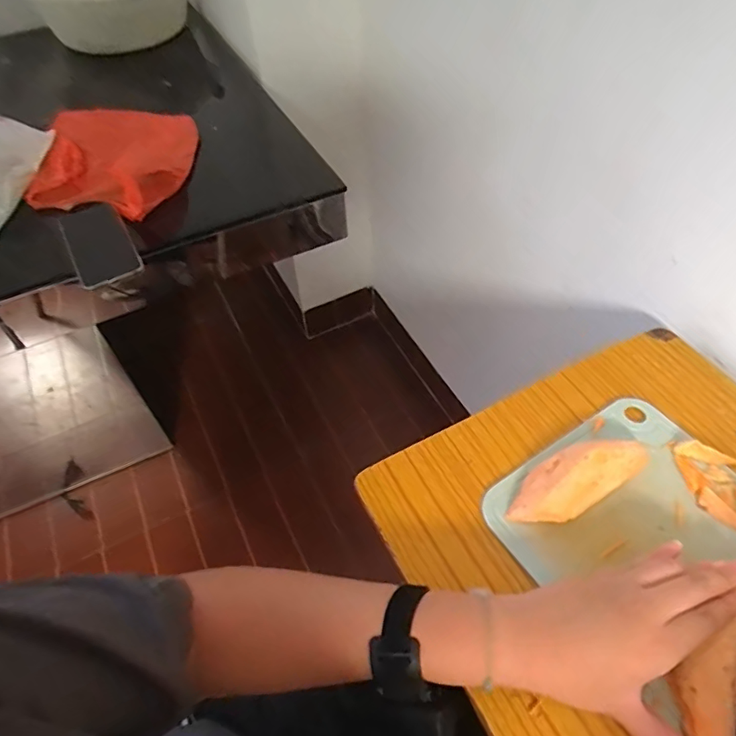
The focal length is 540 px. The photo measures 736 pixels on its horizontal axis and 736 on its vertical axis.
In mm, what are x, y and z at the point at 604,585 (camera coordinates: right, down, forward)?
(168, 155, 382)

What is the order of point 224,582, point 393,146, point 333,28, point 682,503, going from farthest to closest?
point 393,146
point 333,28
point 682,503
point 224,582

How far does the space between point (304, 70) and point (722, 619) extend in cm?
104.7

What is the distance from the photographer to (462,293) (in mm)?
1598

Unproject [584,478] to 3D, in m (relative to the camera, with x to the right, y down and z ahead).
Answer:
(0.190, 0.096, 0.469)

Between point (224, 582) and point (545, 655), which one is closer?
point (545, 655)

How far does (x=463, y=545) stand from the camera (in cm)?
47.5

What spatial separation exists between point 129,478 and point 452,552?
114.7cm

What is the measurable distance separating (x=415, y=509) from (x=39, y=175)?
2.280 ft

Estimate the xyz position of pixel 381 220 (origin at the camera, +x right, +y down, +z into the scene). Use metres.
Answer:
(0.035, -0.391, 1.426)

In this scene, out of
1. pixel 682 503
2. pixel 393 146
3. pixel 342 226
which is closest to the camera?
pixel 682 503

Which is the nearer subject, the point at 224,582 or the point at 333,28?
the point at 224,582

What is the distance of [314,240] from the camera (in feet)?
2.711

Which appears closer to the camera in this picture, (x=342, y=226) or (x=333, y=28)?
(x=342, y=226)

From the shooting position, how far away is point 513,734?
1.256 ft

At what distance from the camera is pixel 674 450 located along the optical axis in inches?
20.23

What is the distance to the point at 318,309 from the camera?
60.83 inches

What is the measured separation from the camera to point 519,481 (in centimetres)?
49.8

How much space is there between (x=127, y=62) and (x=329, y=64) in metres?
0.399

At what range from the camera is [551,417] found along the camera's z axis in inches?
21.21

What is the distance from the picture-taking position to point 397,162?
4.253ft

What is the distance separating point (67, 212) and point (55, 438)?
2.608 feet

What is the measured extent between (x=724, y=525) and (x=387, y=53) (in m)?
1.018
